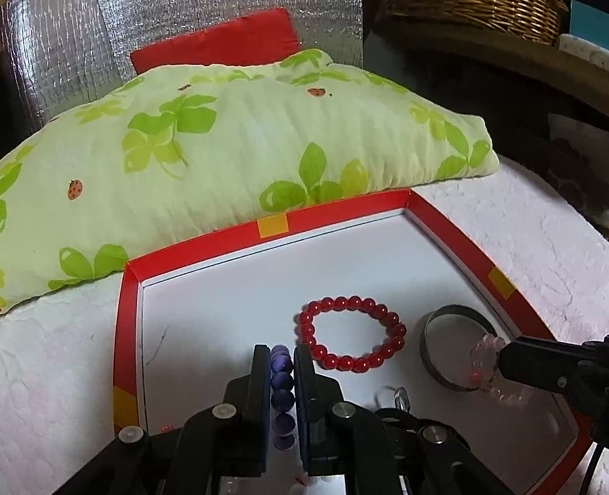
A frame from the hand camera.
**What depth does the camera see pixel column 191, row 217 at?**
0.248 meters, roughly.

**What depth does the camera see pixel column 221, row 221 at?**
0.257 meters, roughly.

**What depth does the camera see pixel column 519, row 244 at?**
0.268 meters, roughly.

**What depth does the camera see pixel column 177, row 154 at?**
0.244 meters, roughly.

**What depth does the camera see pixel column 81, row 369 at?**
0.166 meters, roughly.

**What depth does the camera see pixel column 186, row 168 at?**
0.244 meters, roughly.

